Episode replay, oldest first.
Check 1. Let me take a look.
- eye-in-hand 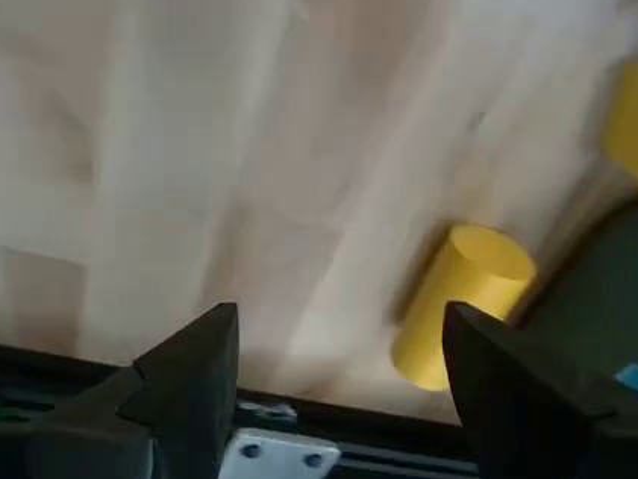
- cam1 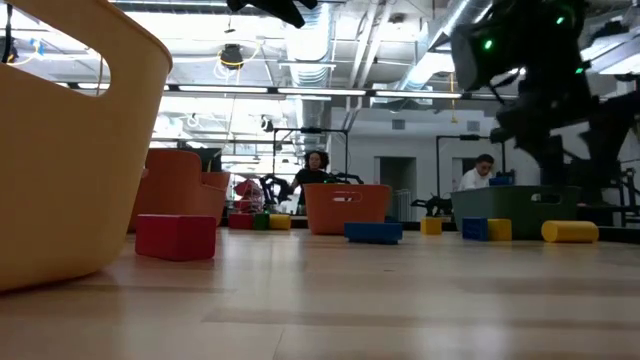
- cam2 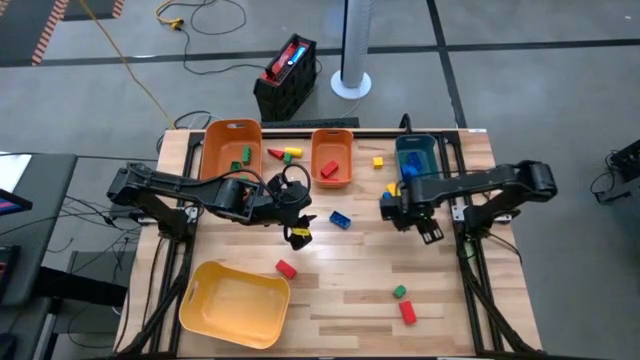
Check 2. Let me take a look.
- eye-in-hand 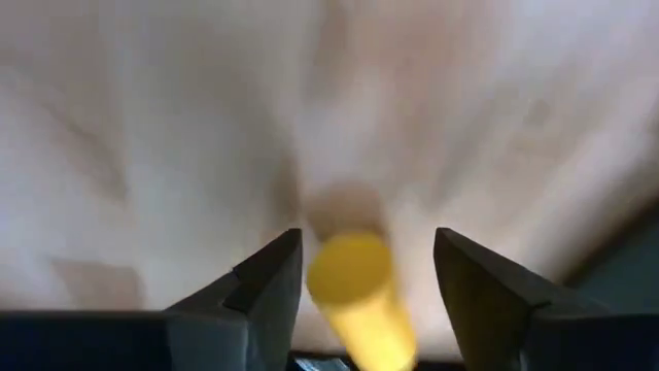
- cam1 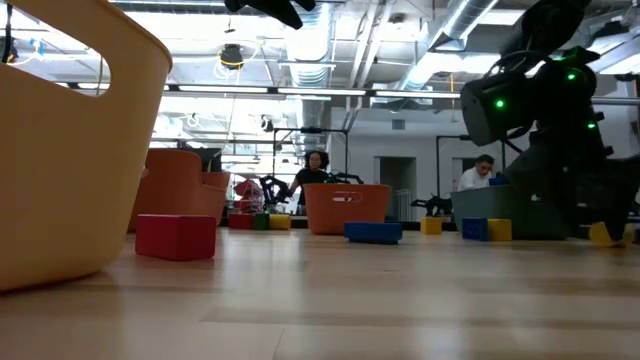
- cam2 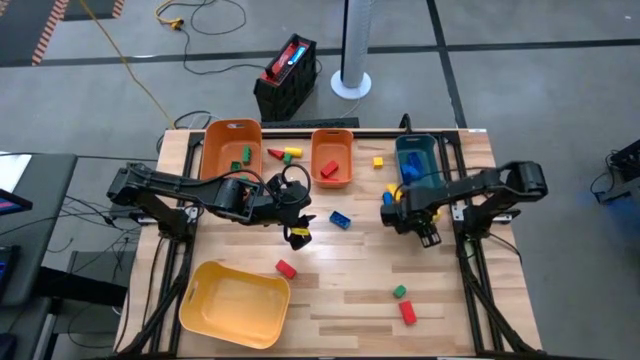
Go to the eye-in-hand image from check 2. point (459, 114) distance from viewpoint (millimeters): 92
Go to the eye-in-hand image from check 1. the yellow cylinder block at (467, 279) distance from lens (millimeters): 166
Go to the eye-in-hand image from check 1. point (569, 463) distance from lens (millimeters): 66
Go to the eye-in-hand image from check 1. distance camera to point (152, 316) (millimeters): 202
